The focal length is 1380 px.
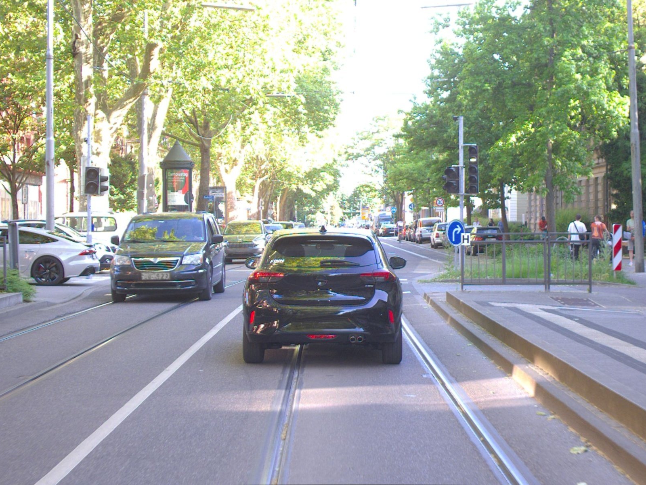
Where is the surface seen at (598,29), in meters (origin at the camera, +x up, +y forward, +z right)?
(7.33, 47.79, 9.55)

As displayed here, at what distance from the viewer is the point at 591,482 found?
316 inches

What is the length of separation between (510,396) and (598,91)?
1441 inches

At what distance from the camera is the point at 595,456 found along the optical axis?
8.77m

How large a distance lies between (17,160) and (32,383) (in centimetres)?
6467

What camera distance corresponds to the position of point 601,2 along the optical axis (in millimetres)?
47884

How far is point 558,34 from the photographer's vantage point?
4834 cm

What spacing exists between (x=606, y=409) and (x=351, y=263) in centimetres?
453

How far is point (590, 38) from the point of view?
158 ft

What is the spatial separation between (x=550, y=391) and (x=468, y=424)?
124cm

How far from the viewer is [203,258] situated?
2681 cm

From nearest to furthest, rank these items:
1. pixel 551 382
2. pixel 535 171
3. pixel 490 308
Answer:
1. pixel 551 382
2. pixel 490 308
3. pixel 535 171

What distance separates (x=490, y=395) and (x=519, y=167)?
40.0 m

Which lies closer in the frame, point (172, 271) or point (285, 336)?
point (285, 336)

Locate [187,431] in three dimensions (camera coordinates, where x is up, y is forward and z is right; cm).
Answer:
(-135, 999, -97)

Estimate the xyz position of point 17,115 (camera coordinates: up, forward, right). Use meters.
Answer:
(7.13, 78.66, -17.33)

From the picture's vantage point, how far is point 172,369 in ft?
46.2

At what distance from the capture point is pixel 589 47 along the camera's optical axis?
48.0m

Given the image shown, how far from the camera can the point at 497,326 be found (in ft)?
56.4

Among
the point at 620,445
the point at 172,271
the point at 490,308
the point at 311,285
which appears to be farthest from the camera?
the point at 172,271

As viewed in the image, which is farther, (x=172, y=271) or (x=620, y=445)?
(x=172, y=271)

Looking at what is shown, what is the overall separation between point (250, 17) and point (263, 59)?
6.25 ft
